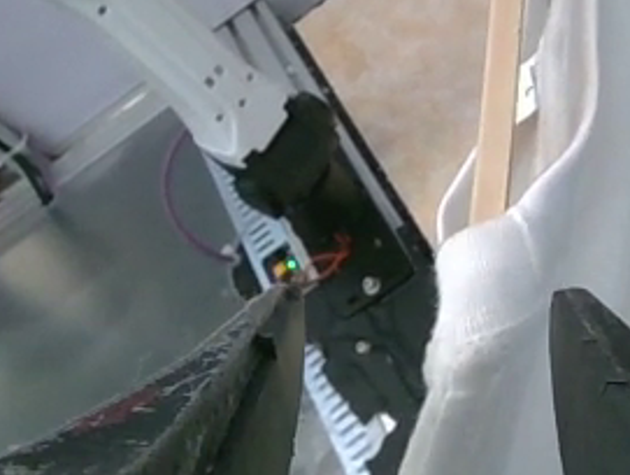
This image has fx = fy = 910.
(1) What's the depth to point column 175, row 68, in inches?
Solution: 23.1 inches.
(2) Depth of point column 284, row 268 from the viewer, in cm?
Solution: 78.3 centimeters.
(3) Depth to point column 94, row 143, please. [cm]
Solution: 99.3 centimeters.
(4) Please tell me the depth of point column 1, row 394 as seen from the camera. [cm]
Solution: 88.9 centimeters.
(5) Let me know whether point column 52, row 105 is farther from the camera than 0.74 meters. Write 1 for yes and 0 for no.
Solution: 1
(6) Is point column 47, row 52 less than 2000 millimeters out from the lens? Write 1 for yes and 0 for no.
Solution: 1
